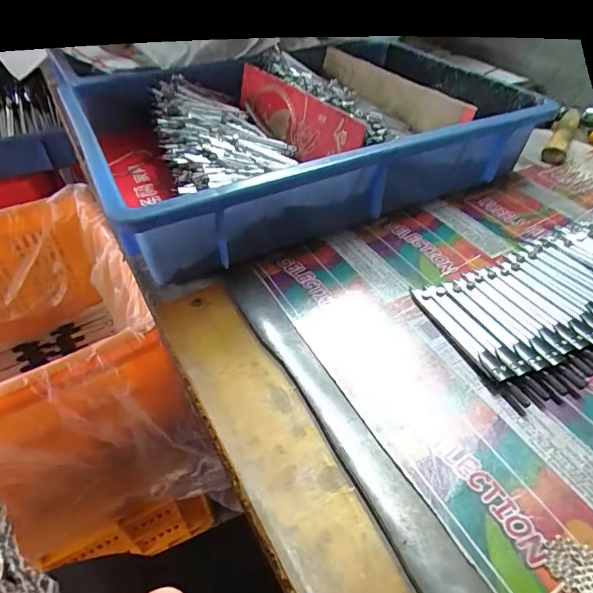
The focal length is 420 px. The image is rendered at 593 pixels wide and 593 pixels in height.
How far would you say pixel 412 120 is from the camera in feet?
1.46

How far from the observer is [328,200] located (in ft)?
1.13

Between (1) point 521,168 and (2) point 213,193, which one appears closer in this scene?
(2) point 213,193

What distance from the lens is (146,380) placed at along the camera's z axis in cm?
53.6

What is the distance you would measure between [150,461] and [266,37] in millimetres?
544

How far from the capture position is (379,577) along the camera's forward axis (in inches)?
7.57

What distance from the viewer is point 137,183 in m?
0.43

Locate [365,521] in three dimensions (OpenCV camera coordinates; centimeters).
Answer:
(3.4, 11.3, 20.9)

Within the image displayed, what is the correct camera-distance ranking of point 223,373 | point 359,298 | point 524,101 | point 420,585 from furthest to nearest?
point 524,101 → point 359,298 → point 223,373 → point 420,585

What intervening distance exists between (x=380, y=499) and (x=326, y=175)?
8.79 inches

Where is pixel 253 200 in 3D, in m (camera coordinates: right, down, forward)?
(-0.031, -0.068, 0.297)

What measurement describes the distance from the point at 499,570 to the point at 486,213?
31.2 centimetres

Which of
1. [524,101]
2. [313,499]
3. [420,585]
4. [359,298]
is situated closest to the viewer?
[420,585]

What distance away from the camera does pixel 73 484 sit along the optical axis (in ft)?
1.74

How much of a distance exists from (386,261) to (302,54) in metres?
0.30

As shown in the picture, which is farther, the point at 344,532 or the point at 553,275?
the point at 553,275

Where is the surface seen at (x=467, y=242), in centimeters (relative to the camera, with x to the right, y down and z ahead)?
(15.4, -4.8, 37.4)

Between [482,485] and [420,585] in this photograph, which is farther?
[482,485]

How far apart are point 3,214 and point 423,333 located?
0.62 metres

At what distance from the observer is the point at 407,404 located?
10.12 inches

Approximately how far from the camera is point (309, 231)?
1.200 feet

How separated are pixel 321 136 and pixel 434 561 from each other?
1.135 ft

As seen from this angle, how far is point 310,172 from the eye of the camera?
308mm
